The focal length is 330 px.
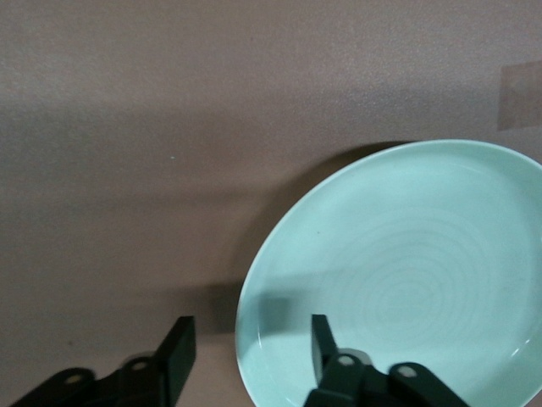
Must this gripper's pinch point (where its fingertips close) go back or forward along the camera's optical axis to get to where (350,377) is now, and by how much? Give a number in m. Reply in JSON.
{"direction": "back", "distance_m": 0.060}

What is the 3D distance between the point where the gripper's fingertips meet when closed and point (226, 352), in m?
0.02

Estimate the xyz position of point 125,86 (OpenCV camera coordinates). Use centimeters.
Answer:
(-6.0, -4.9, 13.2)

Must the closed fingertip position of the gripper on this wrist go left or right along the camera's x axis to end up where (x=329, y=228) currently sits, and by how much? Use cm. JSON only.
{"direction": "right", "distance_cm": 3.7}

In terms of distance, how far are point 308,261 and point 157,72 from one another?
4.24 inches

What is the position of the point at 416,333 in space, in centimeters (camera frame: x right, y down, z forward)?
(8.0, 7.1, 18.2)

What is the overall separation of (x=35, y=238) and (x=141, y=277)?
48 millimetres

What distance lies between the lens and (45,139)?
134 mm

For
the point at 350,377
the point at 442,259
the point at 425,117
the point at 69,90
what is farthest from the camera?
the point at 442,259

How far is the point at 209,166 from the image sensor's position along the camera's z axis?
0.475ft

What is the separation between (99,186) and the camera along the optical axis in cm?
14.2

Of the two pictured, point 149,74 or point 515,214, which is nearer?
point 149,74

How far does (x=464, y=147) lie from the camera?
0.477 feet

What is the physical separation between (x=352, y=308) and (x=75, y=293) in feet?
0.45

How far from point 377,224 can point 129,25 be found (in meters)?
0.14

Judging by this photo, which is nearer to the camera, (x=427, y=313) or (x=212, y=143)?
(x=212, y=143)

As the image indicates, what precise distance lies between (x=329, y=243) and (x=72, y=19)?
142 mm

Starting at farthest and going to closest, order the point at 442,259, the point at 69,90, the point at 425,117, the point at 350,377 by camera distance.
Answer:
the point at 442,259, the point at 425,117, the point at 69,90, the point at 350,377

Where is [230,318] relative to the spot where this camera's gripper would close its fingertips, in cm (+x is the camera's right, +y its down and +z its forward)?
(-1.2, -0.5, 0.4)

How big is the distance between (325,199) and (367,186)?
0.068ft

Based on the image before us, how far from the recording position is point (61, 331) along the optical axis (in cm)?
15.8

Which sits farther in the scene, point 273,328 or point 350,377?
point 273,328

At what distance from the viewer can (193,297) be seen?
6.36 inches

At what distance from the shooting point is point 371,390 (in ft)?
0.34

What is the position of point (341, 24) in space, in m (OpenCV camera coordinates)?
(0.028, -0.076, 0.135)

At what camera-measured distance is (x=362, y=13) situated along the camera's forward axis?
13.5cm

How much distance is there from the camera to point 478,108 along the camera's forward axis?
0.15m
